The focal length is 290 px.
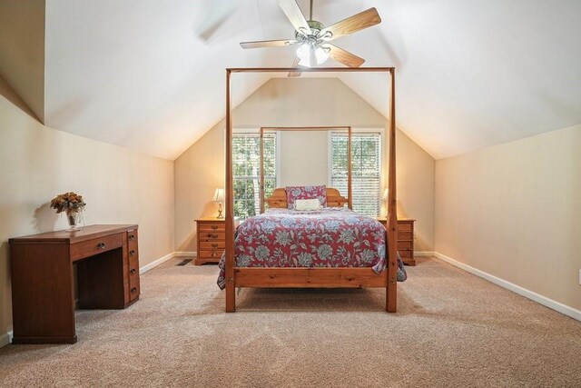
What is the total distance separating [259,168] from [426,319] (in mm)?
3453

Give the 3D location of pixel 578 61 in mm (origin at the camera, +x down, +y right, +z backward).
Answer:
(-922, 2004, -2037)

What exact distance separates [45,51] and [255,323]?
248cm

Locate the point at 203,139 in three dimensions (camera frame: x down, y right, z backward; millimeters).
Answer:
(-930, -1481, -5004)

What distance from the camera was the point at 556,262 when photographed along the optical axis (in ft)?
8.73

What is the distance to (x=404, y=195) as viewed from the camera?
4941mm

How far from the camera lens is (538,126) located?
9.11ft

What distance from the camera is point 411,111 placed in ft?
13.8

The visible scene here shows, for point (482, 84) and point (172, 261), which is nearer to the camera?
point (482, 84)

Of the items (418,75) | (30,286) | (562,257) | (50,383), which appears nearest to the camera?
(50,383)

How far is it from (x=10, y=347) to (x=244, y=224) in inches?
73.0

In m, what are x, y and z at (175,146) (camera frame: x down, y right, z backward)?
(-0.74, -1.80, -4.60)

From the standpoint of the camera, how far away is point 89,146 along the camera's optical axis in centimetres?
303

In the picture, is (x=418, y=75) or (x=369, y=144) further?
(x=369, y=144)

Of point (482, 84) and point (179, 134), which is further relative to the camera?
point (179, 134)

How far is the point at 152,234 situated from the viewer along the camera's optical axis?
427cm

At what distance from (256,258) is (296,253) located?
38cm

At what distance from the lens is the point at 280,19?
3.37 meters

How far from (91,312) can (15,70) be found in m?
2.03

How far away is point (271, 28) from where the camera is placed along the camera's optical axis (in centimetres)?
357

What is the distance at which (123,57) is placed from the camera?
2.49 meters

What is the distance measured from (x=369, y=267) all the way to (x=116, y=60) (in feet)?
9.25

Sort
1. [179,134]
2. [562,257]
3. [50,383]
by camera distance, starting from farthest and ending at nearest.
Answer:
1. [179,134]
2. [562,257]
3. [50,383]
